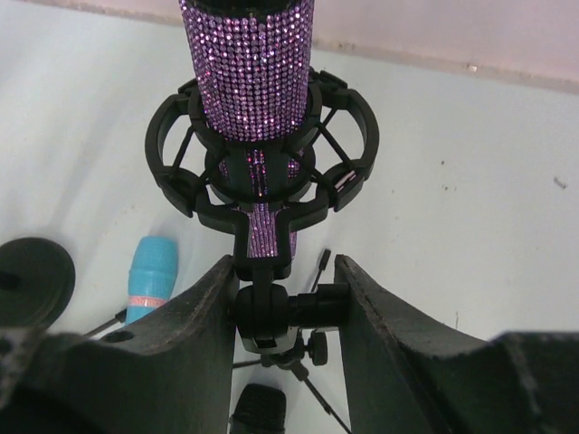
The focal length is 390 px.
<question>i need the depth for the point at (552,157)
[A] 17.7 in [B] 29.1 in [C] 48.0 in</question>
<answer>A</answer>
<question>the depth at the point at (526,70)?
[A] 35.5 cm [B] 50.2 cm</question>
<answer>B</answer>
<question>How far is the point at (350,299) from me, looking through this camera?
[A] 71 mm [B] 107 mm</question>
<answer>B</answer>
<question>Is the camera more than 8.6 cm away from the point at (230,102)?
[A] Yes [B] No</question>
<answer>A</answer>
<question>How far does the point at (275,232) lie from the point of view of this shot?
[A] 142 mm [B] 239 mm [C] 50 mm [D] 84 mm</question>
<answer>A</answer>
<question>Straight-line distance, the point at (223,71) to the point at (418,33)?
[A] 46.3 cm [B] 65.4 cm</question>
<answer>A</answer>
